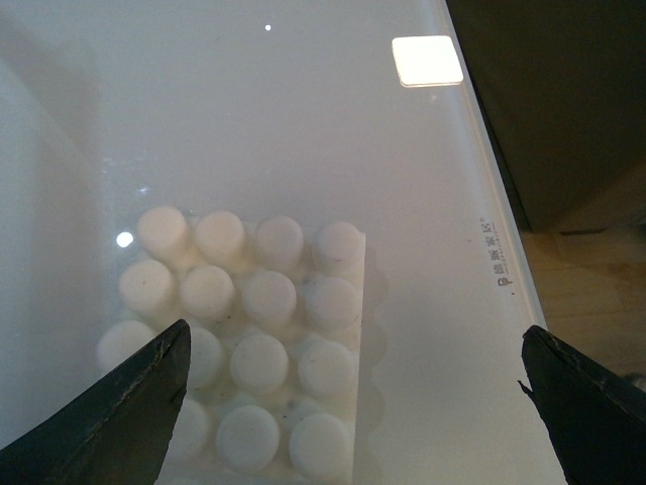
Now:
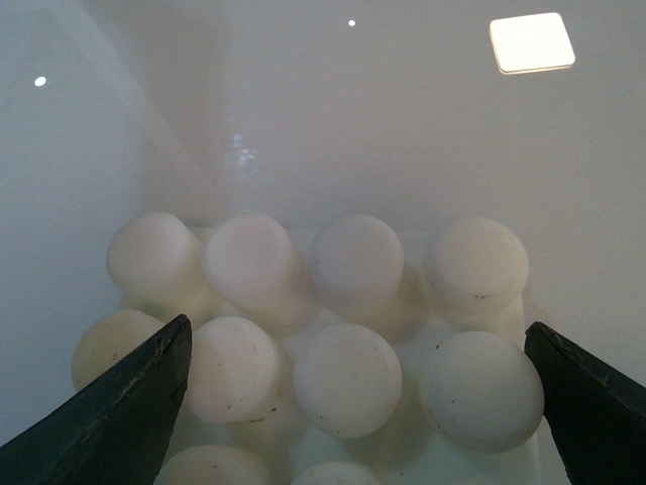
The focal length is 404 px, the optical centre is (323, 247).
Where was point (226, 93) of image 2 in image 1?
[86, 173]
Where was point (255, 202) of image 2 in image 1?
[102, 243]
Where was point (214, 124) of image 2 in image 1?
[77, 194]
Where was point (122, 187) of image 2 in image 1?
[12, 235]
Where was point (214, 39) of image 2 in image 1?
[79, 136]
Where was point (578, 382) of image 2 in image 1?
on the gripper
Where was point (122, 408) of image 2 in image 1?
on the gripper
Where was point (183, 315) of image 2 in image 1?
on the gripper
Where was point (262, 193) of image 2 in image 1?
[107, 237]
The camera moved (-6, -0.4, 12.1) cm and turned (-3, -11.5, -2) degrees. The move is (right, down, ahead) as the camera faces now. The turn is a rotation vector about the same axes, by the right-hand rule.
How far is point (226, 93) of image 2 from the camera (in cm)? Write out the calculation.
Match in image 1: (86, 173)
Lens distortion: small
Without the rotation = (86, 173) rotated by (3, 11.5, 2) degrees = (186, 152)
Parallax in y = 152 - 93 = 59 px
Pixels from centre = 152 - 247 = -95 px
Depth = (focal length * move down - pixels from centre * move ahead) / parallax = (404 * (-0.4) - (-95) * 12.1) / 59 = (-161.6 - (-1149.5)) / 59 = 987.9 / 59 = 16.7 cm
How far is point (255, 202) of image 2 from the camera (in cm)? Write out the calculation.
Match in image 1: (102, 243)
Lens distortion: small
Without the rotation = (102, 243) rotated by (3, 11.5, 2) degrees = (198, 217)
Parallax in x = 198 - 255 = -57 px
Pixels from centre = 198 - 323 = -125 px
Depth = (focal length * move right - pixels from centre * move ahead) / parallax = (404 * (-6) - (-125) * 12.1) / (-57) = (-2424 - (-1512.5)) / (-57) = -911.5 / (-57) = 16.0 cm
